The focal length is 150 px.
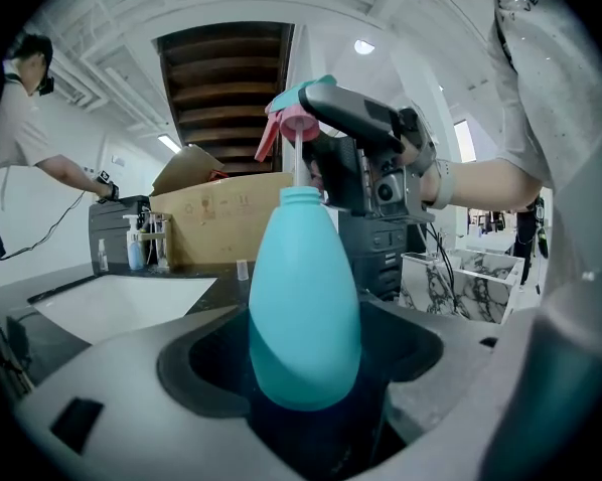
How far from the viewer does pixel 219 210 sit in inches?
16.61

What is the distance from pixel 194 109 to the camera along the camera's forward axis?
1174mm

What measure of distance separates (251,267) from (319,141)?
376 mm

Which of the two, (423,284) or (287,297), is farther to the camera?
(423,284)

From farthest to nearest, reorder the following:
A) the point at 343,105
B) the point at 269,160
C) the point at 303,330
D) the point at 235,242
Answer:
the point at 269,160
the point at 235,242
the point at 343,105
the point at 303,330

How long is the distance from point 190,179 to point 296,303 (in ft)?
2.410

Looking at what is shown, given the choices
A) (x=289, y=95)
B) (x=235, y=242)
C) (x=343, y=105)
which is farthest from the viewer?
(x=235, y=242)

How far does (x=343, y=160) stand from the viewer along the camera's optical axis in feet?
0.506

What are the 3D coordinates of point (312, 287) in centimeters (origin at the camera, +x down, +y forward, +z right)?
(2.1, 6.7, 0.5)

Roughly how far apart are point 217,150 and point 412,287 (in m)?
2.439

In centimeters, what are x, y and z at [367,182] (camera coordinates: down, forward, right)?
(-6.8, 16.2, 7.9)

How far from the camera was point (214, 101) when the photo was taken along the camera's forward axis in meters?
1.151

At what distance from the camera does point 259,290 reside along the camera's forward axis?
0.073 m

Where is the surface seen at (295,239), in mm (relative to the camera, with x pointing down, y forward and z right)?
(0, 72, -3)

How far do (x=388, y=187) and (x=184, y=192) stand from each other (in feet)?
1.728

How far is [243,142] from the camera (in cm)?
176.0

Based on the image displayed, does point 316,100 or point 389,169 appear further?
point 389,169

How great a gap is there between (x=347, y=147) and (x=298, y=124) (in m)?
0.079

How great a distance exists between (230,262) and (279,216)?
18.04 inches

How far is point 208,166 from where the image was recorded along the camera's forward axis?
24.57 inches

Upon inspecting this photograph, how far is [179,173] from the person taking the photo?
0.440m

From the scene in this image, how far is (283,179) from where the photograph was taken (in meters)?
0.434
